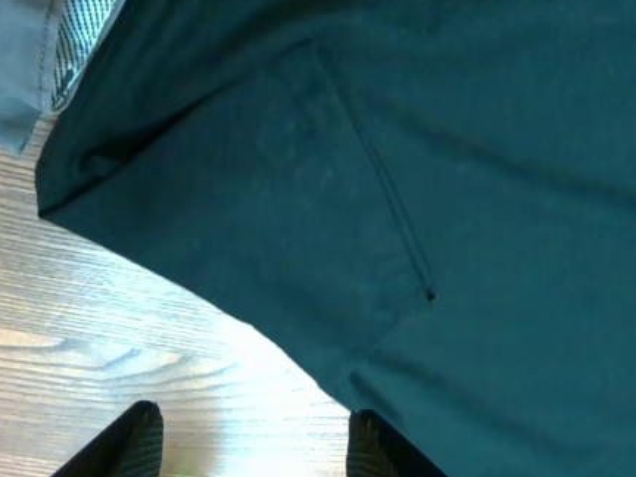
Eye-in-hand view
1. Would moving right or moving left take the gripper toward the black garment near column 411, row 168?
Right
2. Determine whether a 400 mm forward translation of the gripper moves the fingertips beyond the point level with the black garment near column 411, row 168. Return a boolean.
True
